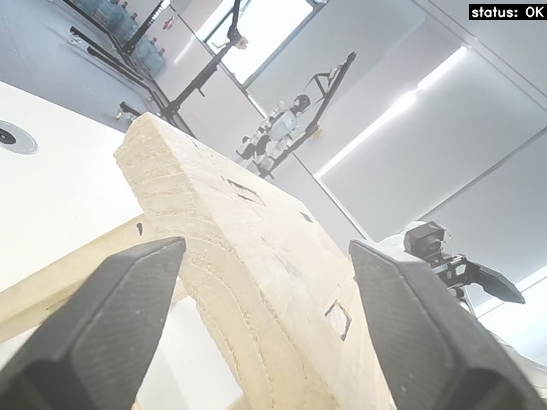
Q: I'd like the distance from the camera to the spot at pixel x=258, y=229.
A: 0.143m.
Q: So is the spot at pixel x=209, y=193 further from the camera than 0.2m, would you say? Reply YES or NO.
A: NO
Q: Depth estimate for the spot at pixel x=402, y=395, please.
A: Estimated at 0.068m.
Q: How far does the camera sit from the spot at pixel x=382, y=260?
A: Estimated at 0.078m.
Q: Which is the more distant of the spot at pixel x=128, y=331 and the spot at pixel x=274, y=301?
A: Looks like the spot at pixel x=274, y=301.
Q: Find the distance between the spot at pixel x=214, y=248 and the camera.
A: 0.101m or so.
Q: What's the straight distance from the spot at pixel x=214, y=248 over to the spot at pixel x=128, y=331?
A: Around 0.041m, point to point.
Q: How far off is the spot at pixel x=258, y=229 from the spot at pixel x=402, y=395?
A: Somewhere around 0.095m.
